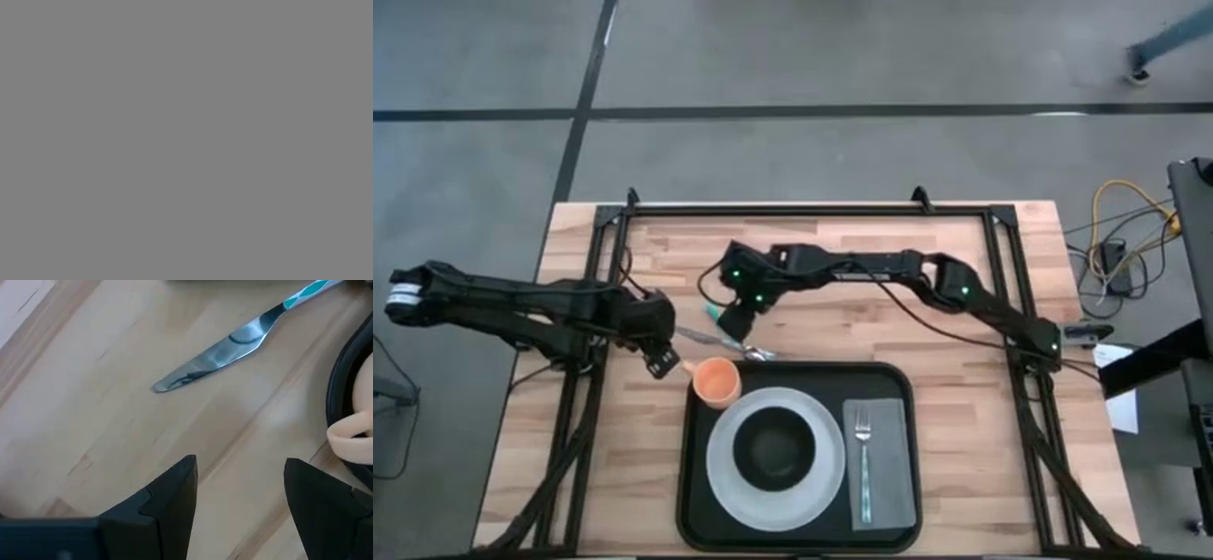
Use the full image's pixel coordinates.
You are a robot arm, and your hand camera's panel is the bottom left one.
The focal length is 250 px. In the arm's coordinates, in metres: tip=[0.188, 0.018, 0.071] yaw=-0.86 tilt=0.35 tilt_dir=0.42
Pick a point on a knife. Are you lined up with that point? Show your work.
Knife: at (216, 354)
Where the gripper would land: (220, 446)
Error right in the image ≈ -0.004 m
Error up in the image ≈ 0.068 m
Image right, in the arm's axes = (cos(yaw), sin(yaw)) = (cos(-0.86), sin(-0.86)) = (0.652, -0.758)
Image up, in the arm's axes = (-sin(yaw), cos(yaw)) = (0.758, 0.652)
Move = error right × image right + error up × image up = -0.004 × (0.652, -0.758) + 0.068 × (0.758, 0.652) = (0.049, 0.047) m
Target = tip + move = (0.188, 0.018) + (0.049, 0.047) = (0.237, 0.065) m
Distance to move = √(0.049² + 0.047²) = 0.068 m
Lined up (within 0.02 m)? 0.068 ≥ 0.02, so no
